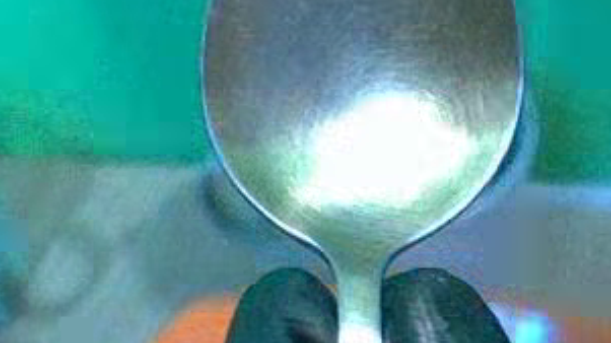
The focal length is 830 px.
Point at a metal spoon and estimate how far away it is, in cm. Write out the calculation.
Location: (362, 70)
Endpoints: (237, 191), (520, 44)
Size in pixels = sqrt((520 - 237)**2 + (191 - 44)**2) = 319 px
Actual size ~ 4.4 cm
Distance from the camera = focal length * actual size / size in pixels = 830 * 4.4 / 319 = 11.4 cm
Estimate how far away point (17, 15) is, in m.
0.315
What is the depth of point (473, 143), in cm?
11.3
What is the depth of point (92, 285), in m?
0.329
